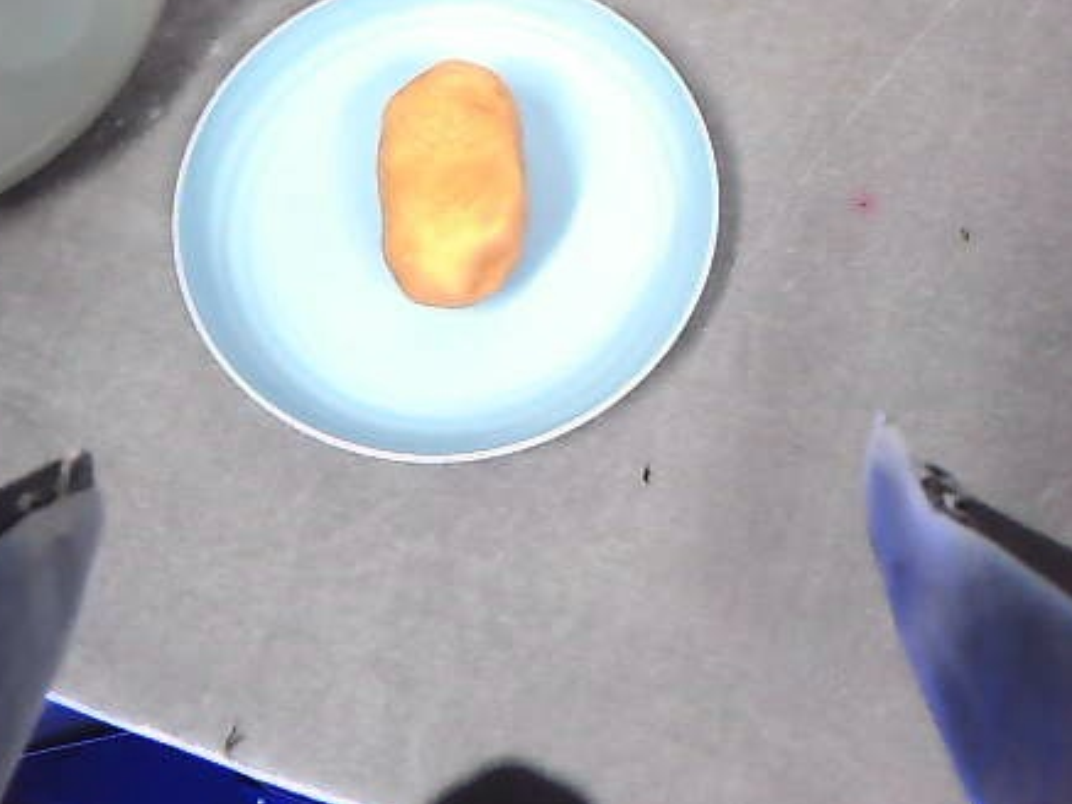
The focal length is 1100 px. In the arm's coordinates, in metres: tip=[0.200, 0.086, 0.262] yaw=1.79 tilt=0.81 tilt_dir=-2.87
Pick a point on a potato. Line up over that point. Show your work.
Potato: at (452, 182)
Spot straight below the gripper: (527, 675)
Offset right in the image ≈ -0.023 m
Offset up in the image ≈ 0.149 m
Image right, in the arm's axes = (cos(yaw), sin(yaw)) = (cos(1.79), sin(1.79)) = (-0.217, 0.976)
Image up, in the arm's axes = (-sin(yaw), cos(yaw)) = (-0.976, -0.217)
Move = offset right × image right + offset up × image up = -0.023 × (-0.217, 0.976) + 0.149 × (-0.976, -0.217) = (-0.140, -0.055) m
Target = tip + move = (0.200, 0.086) + (-0.140, -0.055) = (0.060, 0.031) m
Distance to move = √((-0.140)² + (-0.055)²) = 0.150 m
Lined up to begin with (within 0.02 m)? 0.150 ≥ 0.02, so no
